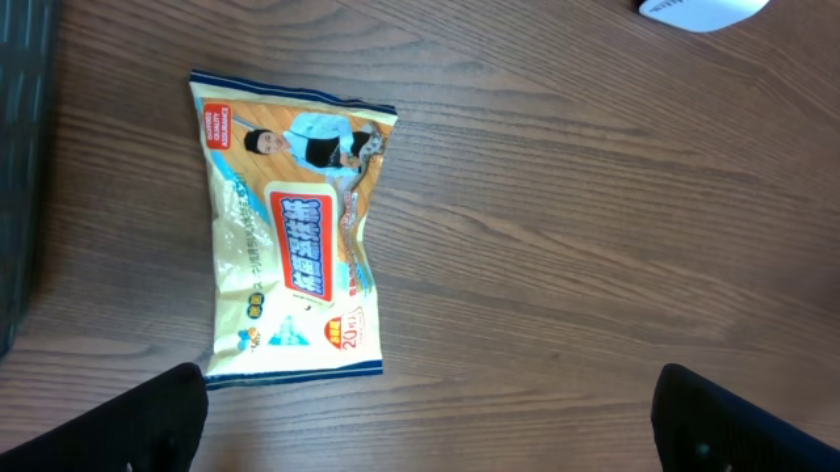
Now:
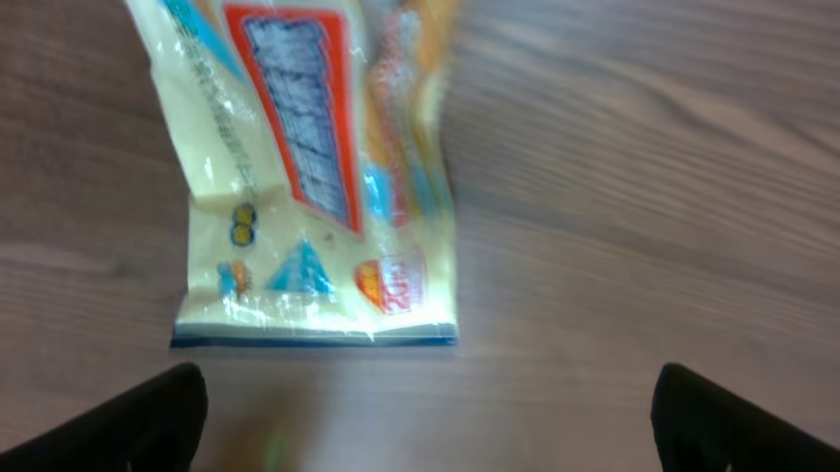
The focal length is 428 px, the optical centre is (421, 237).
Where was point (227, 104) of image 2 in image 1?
[257, 236]
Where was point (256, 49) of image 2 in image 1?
[285, 211]
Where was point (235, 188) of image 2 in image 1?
[250, 284]
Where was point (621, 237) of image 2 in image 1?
[469, 296]
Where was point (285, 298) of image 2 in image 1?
[280, 349]
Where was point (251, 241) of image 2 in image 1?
[260, 315]
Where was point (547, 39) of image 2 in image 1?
[416, 198]
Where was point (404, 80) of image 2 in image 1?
[353, 221]
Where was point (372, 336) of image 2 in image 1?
[333, 371]
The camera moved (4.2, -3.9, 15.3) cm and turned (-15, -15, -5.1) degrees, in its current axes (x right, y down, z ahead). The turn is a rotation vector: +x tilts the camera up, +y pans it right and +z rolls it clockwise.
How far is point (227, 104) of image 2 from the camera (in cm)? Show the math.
In image 1: (257, 236)
Lens distortion: small
With the camera's turn undone = (257, 236) rotated by (15, 15, 5.1) degrees = (379, 115)
Parallax in x = 379 − 227 = 152 px
Pixels from centre = 379 − 421 = -42 px
Depth = (focal length × move right − pixels from centre × move ahead) ÷ parallax = (428 × 4.2 − (-42) × 15.3) ÷ 152 = (1797.6 − (-642.6)) ÷ 152 = 2440.2 ÷ 152 = 16.1 cm
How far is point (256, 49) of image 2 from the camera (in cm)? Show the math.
In image 1: (285, 211)
Lens distortion: small
With the camera's turn undone = (285, 211) rotated by (15, 15, 5.1) degrees = (406, 90)
Parallax in x = 406 − 256 = 150 px
Pixels from centre = 406 − 421 = -15 px
Depth = (focal length × move right − pixels from centre × move ahead) ÷ parallax = (428 × 4.2 − (-15) × 15.3) ÷ 150 = (1797.6 − (-229.5)) ÷ 150 = 2027.1 ÷ 150 = 13.5 cm
